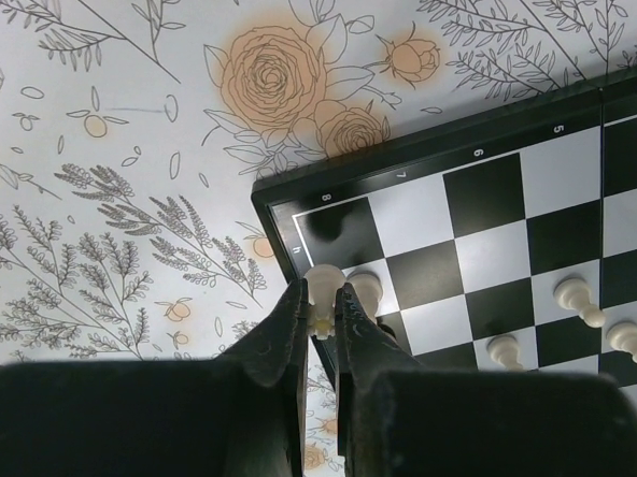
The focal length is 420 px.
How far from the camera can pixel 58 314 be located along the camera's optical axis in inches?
8.77

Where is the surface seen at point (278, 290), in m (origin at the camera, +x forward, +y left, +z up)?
(0.216, 0.021, -0.027)

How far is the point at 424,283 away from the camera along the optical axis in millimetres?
195

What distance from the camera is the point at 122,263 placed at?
0.21 metres

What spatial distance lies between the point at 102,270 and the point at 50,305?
40 mm

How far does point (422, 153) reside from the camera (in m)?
0.17

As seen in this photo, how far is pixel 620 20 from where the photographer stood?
15.6cm

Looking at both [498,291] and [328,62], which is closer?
[328,62]

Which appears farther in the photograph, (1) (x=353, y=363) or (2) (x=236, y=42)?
(2) (x=236, y=42)

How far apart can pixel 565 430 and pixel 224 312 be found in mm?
206

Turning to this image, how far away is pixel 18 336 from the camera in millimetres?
230

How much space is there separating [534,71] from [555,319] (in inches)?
4.71

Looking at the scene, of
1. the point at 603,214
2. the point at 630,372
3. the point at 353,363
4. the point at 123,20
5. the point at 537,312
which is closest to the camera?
the point at 630,372

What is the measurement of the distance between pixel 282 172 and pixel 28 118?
0.349 feet

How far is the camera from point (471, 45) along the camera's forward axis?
0.527 feet

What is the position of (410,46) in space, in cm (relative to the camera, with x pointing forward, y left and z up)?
(16.1, -3.6, 7.5)

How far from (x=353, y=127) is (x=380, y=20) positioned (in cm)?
4.1

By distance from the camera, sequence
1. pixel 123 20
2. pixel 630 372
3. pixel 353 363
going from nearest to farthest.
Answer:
pixel 630 372 → pixel 353 363 → pixel 123 20

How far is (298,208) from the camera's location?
0.577 ft

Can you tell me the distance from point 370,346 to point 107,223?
0.16m

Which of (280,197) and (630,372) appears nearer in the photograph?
(630,372)

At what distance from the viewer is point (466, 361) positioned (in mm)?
220

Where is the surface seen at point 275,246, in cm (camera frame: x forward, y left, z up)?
(18.5, 1.9, -0.4)
